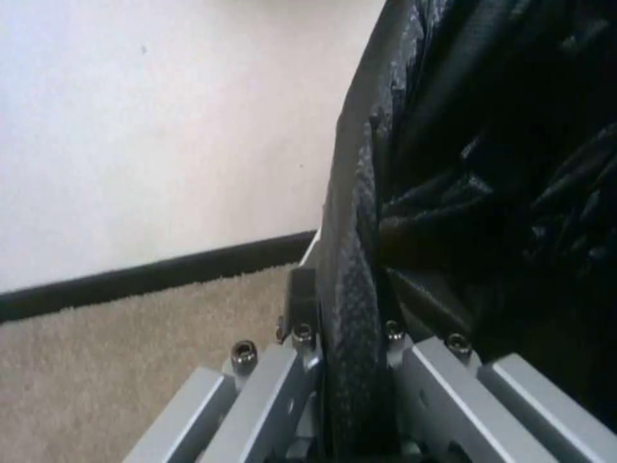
How far does the camera sit from the spot at pixel (129, 369)?
A. 269 millimeters B. 503 millimeters
Answer: B
Tell me which of the spot at pixel (159, 40) and the spot at pixel (200, 204) is more distant from the lens.
A. the spot at pixel (200, 204) B. the spot at pixel (159, 40)
Answer: A
Find the depth of the spot at pixel (92, 409).
A. 470 millimeters B. 1761 millimeters C. 243 millimeters D. 910 millimeters
Answer: A
What is the depth value of the spot at pixel (143, 99)?
A. 640 millimeters B. 1049 millimeters C. 390 millimeters D. 1721 millimeters
Answer: C
What is the range offset of the spot at pixel (146, 283) behind the spot at pixel (188, 88)?
A. 315 millimeters B. 174 millimeters C. 96 millimeters D. 53 millimeters
Answer: B
